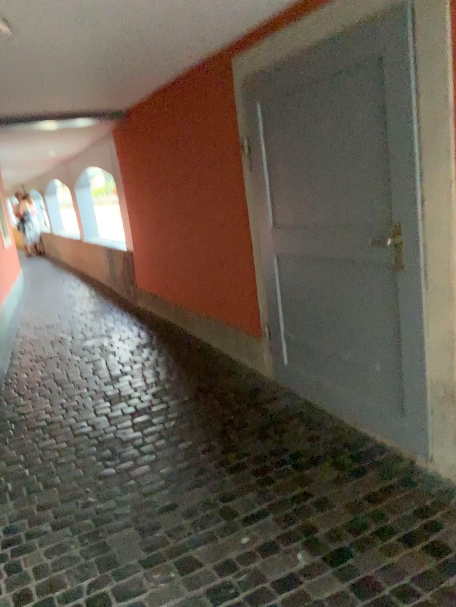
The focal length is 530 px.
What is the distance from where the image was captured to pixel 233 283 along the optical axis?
12.5ft

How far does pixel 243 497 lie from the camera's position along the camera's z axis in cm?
235

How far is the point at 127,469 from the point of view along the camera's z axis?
2.68 m

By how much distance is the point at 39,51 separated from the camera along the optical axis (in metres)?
2.70

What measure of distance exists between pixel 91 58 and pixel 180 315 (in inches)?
98.8

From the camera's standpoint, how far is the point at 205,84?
141 inches

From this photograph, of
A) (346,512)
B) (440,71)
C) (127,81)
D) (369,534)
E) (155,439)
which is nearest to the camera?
(440,71)

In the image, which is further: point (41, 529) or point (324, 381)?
point (324, 381)

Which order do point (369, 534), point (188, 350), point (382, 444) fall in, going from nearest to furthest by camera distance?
point (369, 534), point (382, 444), point (188, 350)

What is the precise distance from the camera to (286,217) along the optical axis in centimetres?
299

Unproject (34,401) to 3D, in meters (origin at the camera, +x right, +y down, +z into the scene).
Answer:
(-1.33, 0.67, 3.67)

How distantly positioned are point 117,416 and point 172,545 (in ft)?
4.36

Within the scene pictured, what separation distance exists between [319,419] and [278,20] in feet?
6.93

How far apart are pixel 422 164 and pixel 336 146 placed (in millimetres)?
531

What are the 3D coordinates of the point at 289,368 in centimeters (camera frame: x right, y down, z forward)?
(37, 40, 328)

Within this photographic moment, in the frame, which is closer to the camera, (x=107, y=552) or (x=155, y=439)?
(x=107, y=552)

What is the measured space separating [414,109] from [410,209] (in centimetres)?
38

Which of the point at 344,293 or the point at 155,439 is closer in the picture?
the point at 344,293

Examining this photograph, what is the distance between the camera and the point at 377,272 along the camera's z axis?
242cm

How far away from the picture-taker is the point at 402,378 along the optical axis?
2.41 m

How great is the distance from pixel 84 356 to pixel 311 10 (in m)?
3.15

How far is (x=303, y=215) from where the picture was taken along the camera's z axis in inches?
112

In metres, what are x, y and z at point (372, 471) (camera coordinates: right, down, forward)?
(0.65, 0.76, 2.43)
